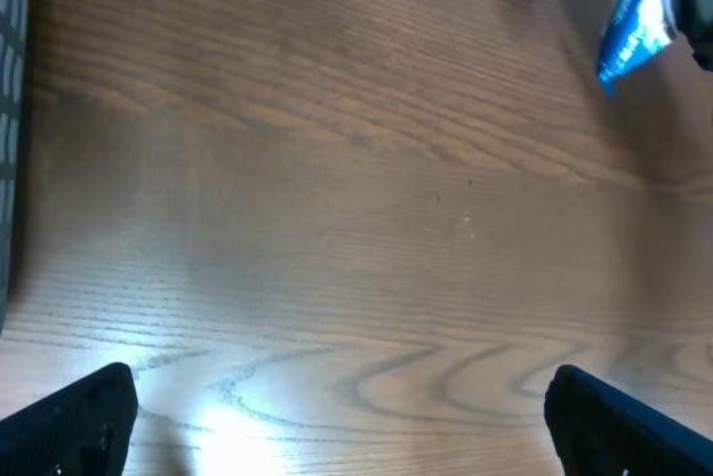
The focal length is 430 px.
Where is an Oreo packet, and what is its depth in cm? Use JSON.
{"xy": [637, 34], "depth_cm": 25.5}
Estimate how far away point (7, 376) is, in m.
0.31
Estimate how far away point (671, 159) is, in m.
0.50
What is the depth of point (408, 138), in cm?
39.2
